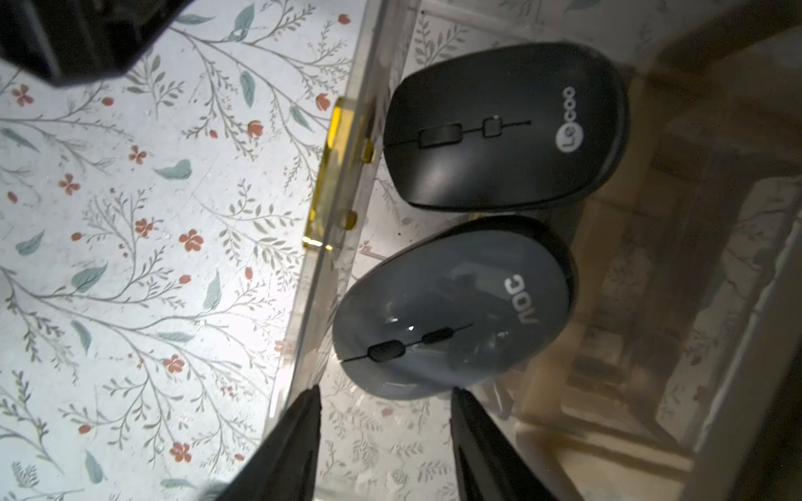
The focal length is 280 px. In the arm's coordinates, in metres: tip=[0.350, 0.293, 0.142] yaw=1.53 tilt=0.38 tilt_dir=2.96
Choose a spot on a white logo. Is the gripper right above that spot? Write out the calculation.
White logo: pixel (569, 136)
Where the gripper would land: (381, 298)
Offset right in the picture ≈ 0.065 m
Offset up in the picture ≈ 0.087 m
Picture right, in the arm's axes = (cos(yaw), sin(yaw)) = (cos(1.53), sin(1.53)) = (0.041, 0.999)
Picture up, in the arm's axes = (-sin(yaw), cos(yaw)) = (-0.999, 0.041)
Move = offset right × picture right + offset up × picture up = 0.065 × (0.041, 0.999) + 0.087 × (-0.999, 0.041) = (-0.084, 0.069) m
Target = tip + move = (0.350, 0.293) + (-0.084, 0.069) = (0.266, 0.362) m
Distance to move = √((-0.084)² + 0.069²) = 0.109 m
Lined up (within 0.02 m)? 0.109 ≥ 0.02, so no
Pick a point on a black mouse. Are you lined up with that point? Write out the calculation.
Black mouse: pixel (505, 129)
Where the gripper would land: (381, 298)
Offset right in the picture ≈ 0.044 m
Offset up in the picture ≈ 0.092 m
Picture right, in the arm's axes = (cos(yaw), sin(yaw)) = (cos(1.53), sin(1.53)) = (0.041, 0.999)
Picture up, in the arm's axes = (-sin(yaw), cos(yaw)) = (-0.999, 0.041)
Move = offset right × picture right + offset up × picture up = 0.044 × (0.041, 0.999) + 0.092 × (-0.999, 0.041) = (-0.090, 0.048) m
Target = tip + move = (0.350, 0.293) + (-0.090, 0.048) = (0.260, 0.341) m
Distance to move = √((-0.090)² + 0.048²) = 0.102 m
Lined up (within 0.02 m)? 0.102 ≥ 0.02, so no
